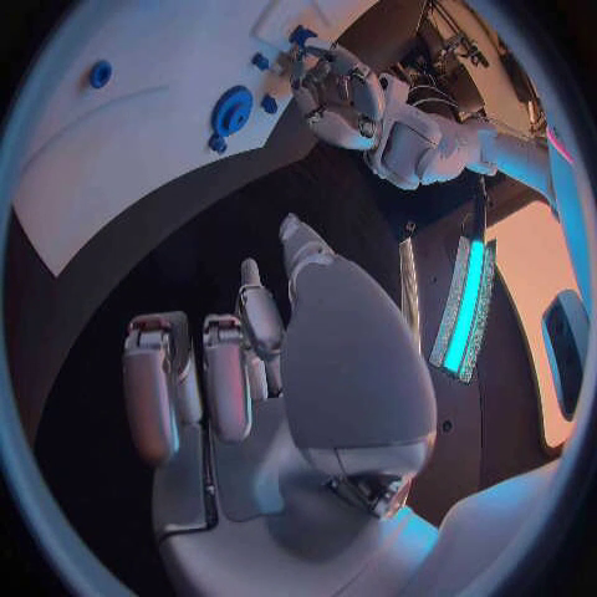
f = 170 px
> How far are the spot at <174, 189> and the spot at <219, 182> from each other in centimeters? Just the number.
12.7
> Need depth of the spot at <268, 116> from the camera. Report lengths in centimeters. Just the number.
23.4
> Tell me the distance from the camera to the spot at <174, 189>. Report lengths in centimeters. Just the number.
19.7
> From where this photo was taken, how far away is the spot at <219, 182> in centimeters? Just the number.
30.4
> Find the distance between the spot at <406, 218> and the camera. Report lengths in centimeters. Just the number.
234.3
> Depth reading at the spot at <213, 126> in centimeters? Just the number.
15.4
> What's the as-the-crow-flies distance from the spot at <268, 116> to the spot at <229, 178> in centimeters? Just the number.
14.2
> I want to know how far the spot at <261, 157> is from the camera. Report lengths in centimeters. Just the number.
37.0
